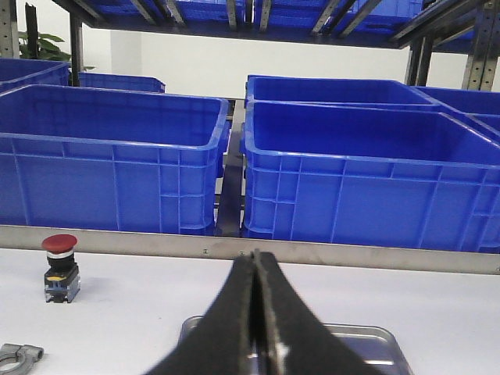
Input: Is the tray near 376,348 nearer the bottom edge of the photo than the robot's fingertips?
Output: yes
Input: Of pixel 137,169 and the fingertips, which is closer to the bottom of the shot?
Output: the fingertips
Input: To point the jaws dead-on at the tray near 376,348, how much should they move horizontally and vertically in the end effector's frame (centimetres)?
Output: right by 13.3 cm, down by 24.7 cm
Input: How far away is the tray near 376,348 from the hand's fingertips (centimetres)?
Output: 36.3 cm
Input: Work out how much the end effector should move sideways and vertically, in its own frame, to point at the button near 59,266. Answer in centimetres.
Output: left by 22.7 cm, down by 18.7 cm
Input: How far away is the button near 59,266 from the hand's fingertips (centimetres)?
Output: 41.5 cm
